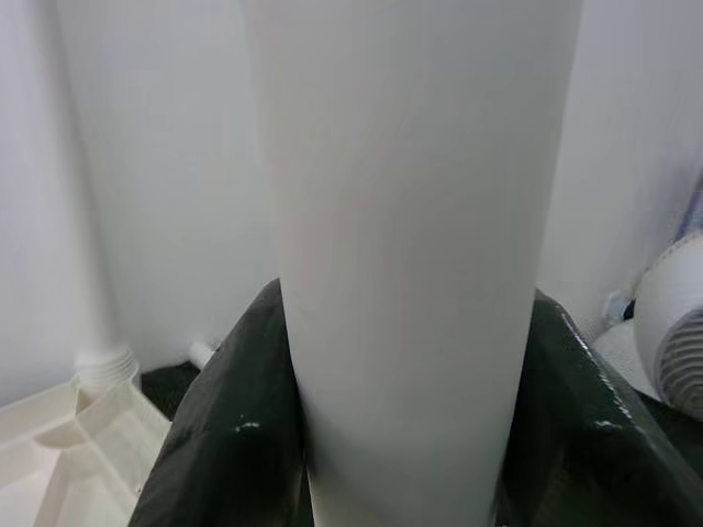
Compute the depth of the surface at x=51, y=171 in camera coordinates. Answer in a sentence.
From the lens, the surface at x=51, y=171 is about 338 mm away.

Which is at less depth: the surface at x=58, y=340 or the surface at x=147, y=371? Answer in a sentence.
Comparing the surface at x=58, y=340 and the surface at x=147, y=371, the smaller distance from the camera belongs to the surface at x=58, y=340.

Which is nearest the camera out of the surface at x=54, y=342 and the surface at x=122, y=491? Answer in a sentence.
Between the surface at x=122, y=491 and the surface at x=54, y=342, the nearer to the camera turns out to be the surface at x=122, y=491.

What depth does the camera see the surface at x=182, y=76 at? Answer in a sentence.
The camera sees the surface at x=182, y=76 at a depth of 391 mm.

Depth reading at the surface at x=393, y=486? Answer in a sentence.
Along the camera's viewing axis, the surface at x=393, y=486 is 62 mm out.

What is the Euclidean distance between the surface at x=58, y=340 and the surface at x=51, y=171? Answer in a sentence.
The distance from the surface at x=58, y=340 to the surface at x=51, y=171 is 148 mm.

